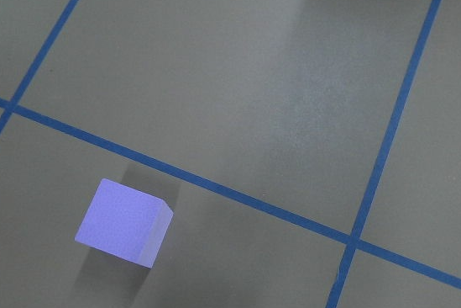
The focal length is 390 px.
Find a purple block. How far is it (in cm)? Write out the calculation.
Position in the image: (125, 223)
Edge pixels: (113, 254), (137, 190)
Size in the image = sqrt((137 - 113)^2 + (254 - 190)^2) = 68 px
True size ≈ 6.1 cm
Distance from the camera = focal length * true size / size in the image = 390 * 6.1 / 68 = 35.0 cm
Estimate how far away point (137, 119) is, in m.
0.43
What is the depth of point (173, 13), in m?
0.47
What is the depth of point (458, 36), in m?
0.46
